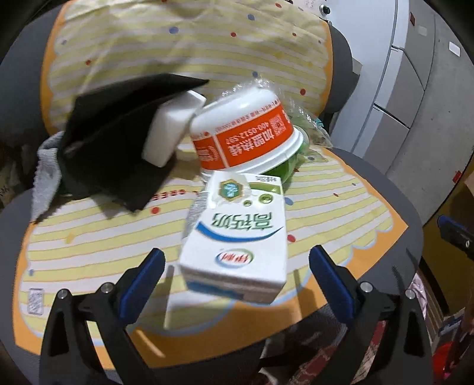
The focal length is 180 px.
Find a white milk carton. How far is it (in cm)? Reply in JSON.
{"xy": [237, 233], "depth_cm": 12.2}
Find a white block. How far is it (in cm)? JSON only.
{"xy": [168, 130], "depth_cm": 16.6}
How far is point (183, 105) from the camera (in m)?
0.172
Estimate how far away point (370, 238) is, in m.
0.198
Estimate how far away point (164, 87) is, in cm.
14.1
